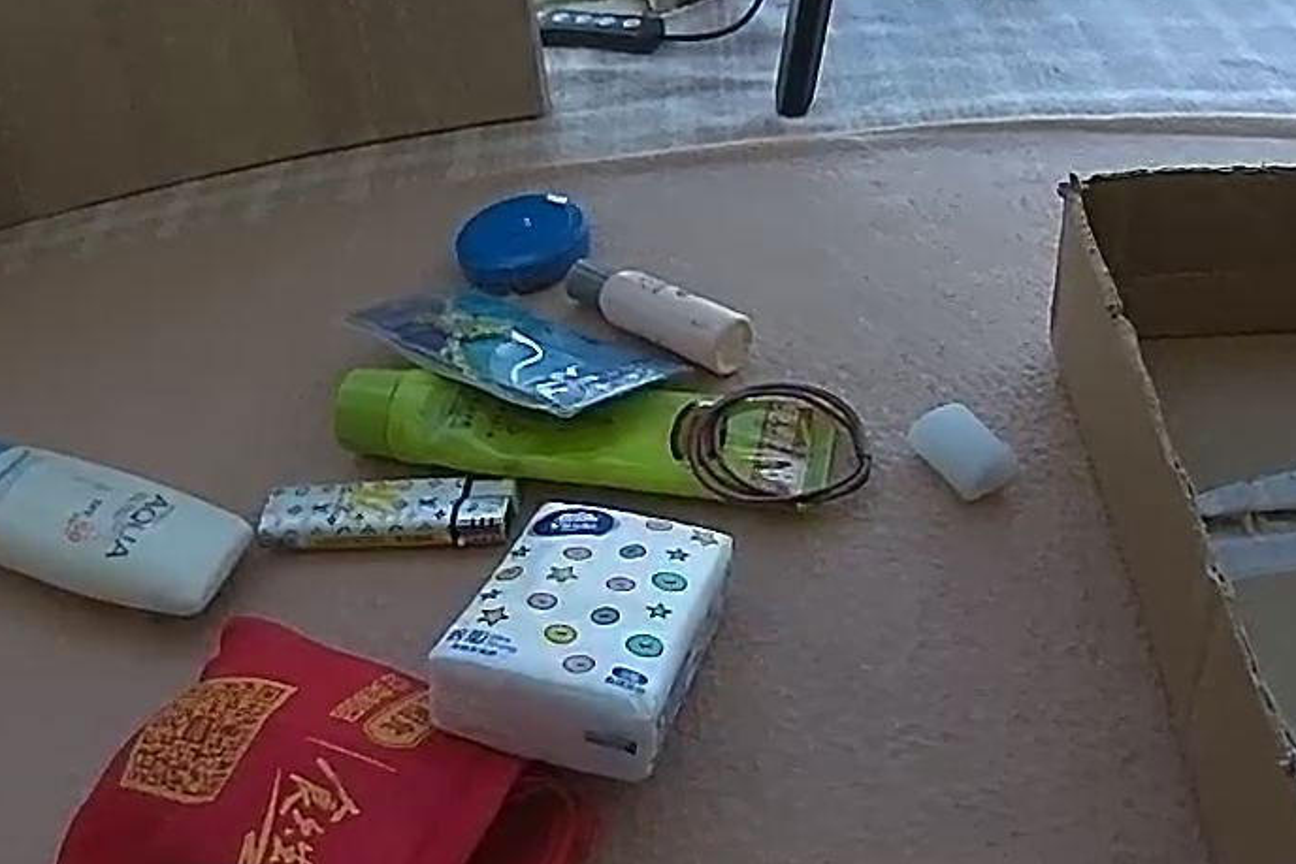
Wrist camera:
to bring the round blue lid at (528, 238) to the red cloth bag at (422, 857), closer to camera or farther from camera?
closer
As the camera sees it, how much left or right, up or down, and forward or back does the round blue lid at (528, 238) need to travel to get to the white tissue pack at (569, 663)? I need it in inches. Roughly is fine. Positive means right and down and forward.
(+2, +6, -6)
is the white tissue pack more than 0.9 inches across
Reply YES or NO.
YES
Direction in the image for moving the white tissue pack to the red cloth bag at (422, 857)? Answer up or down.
down
